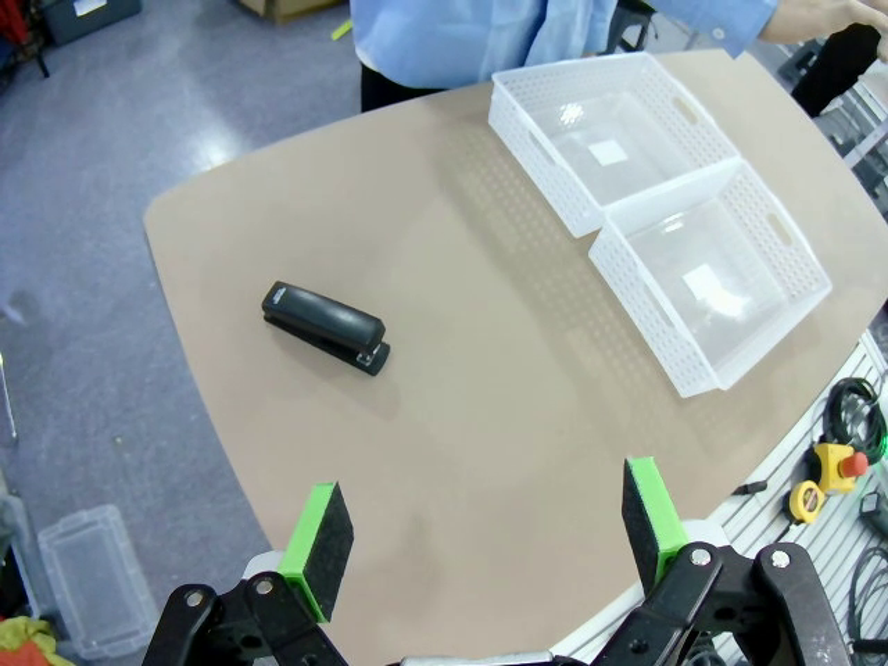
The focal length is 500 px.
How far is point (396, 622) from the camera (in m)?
0.380
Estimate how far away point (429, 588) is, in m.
0.396
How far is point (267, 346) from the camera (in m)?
0.447
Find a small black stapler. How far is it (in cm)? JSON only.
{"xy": [350, 333], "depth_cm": 40.4}
